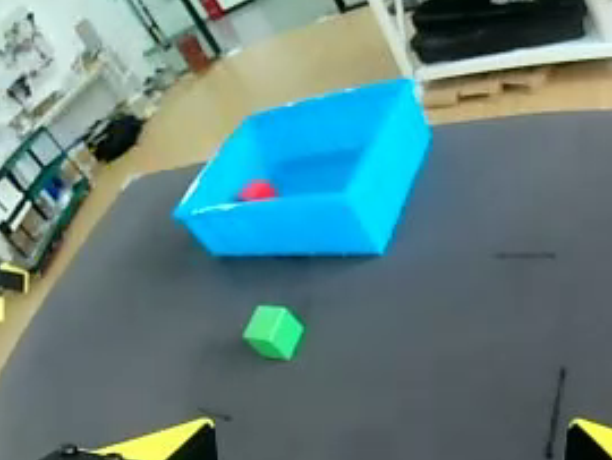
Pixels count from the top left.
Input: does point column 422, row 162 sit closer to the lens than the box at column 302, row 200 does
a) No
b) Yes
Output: a)
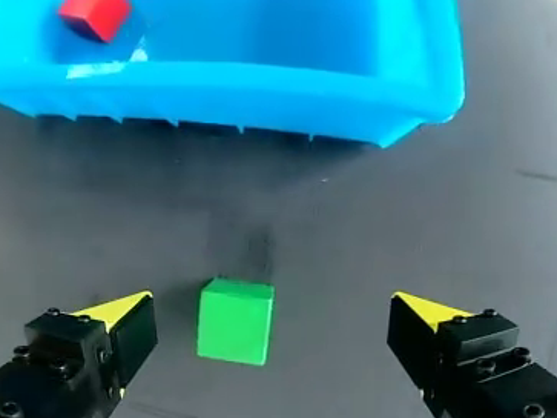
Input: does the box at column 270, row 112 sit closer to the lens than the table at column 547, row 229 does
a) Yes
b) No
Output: a)
